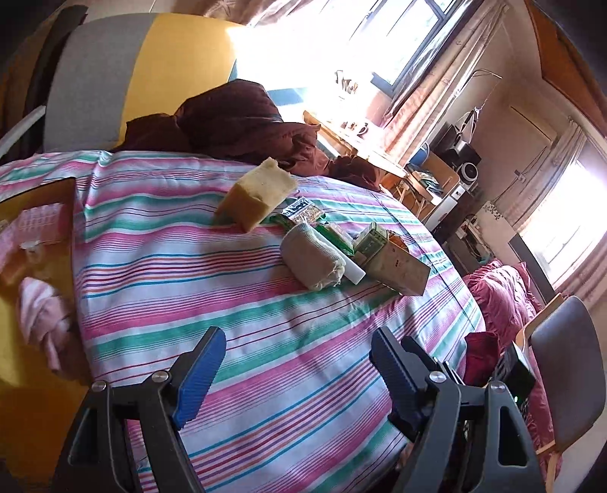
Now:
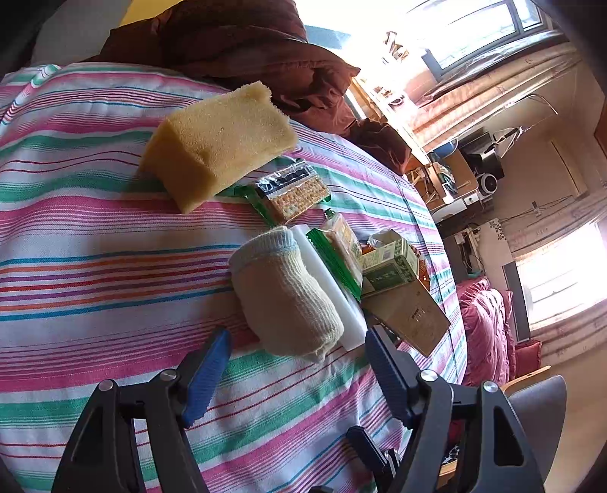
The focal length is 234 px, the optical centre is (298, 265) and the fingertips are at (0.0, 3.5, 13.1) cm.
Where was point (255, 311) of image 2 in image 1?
[297, 265]
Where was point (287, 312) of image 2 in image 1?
[313, 254]
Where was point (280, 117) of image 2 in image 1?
[286, 173]
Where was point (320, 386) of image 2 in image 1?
[347, 313]
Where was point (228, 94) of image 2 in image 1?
[258, 166]
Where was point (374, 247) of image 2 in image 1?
[360, 236]
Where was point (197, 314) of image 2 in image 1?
[268, 276]
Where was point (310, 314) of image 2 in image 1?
[325, 252]
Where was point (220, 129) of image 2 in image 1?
[263, 184]
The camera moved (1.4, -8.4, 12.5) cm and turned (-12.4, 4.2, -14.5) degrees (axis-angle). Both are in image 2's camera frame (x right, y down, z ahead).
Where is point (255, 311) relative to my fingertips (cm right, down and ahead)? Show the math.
Match in image 1: (297, 265)
Lens distortion: small
Without the rotation = (297, 265) rotated by (12.4, -4.2, 14.5) degrees = (286, 212)
Shift in y = 212 - 311 = -99 px
Pixels from centre = 212 - 265 = -53 px
Depth = (focal length × move down - pixels from centre × move ahead) / shift = (234 × (-8.4) - (-53) × 12.5) / (-99) = (-1965.6 - (-662.5)) / (-99) = -1303.1 / (-99) = 13.2 cm
Right of the camera = (x - centre x) × depth / focal length = (255 - 298) × 13.2 / 234 = -2.4 cm
Down from the camera = (y - centre y) × depth / focal length = (311 - 265) × 13.2 / 234 = 2.6 cm
From the fingertips = (right, down, depth) - fingertips = (-2.4, 2.6, 13.2) - (0.0, 3.5, 13.1) = (-2.4, -0.9, 0.1) cm
Is that point where the fingertips would close? maybe
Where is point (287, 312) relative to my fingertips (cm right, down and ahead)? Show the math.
Match in image 1: (313, 254)
Lens distortion: small
Without the rotation = (313, 254) rotated by (12.4, -4.2, 14.5) degrees = (305, 205)
Shift in y = 205 - 312 = -107 px
Pixels from centre = 205 - 265 = -60 px
Depth = (focal length × move down - pixels from centre × move ahead) / shift = (234 × (-8.4) - (-60) × 12.5) / (-107) = (-1965.6 - (-750)) / (-107) = -1215.6 / (-107) = 11.4 cm
Right of the camera = (x - centre x) × depth / focal length = (287 - 298) × 11.4 / 234 = -0.5 cm
Down from the camera = (y - centre y) × depth / focal length = (312 - 265) × 11.4 / 234 = 2.3 cm
From the fingertips = (right, down, depth) - fingertips = (-0.5, 2.3, 11.4) - (0.0, 3.5, 13.1) = (-0.5, -1.2, -1.7) cm
Is that point where the fingertips would close? maybe
